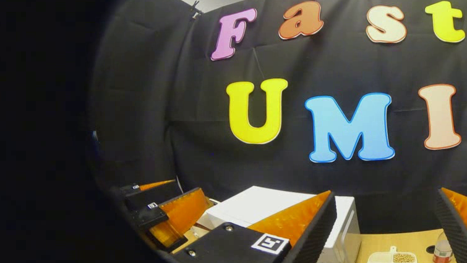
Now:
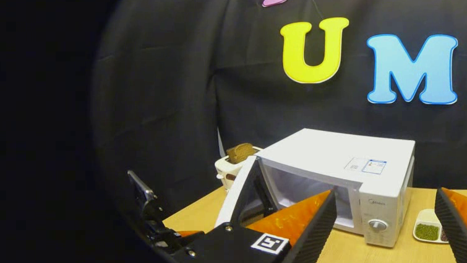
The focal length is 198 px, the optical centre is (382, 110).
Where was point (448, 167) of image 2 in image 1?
[395, 212]
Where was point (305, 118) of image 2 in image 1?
[254, 176]
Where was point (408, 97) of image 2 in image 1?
[347, 156]
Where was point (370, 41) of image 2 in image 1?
[308, 103]
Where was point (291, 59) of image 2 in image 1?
[237, 120]
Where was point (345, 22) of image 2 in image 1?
[284, 83]
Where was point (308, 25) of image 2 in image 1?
[250, 86]
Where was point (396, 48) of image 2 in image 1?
[333, 110]
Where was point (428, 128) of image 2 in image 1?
[369, 181]
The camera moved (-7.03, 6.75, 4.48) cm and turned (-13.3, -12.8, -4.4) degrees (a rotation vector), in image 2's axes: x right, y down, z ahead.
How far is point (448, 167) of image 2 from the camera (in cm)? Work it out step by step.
In image 1: (395, 212)
Lens distortion: too large to triangulate
Depth ≈ 72.8 cm
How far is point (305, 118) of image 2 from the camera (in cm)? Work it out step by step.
In image 1: (254, 176)
Lens distortion: too large to triangulate
Depth ≈ 80.9 cm
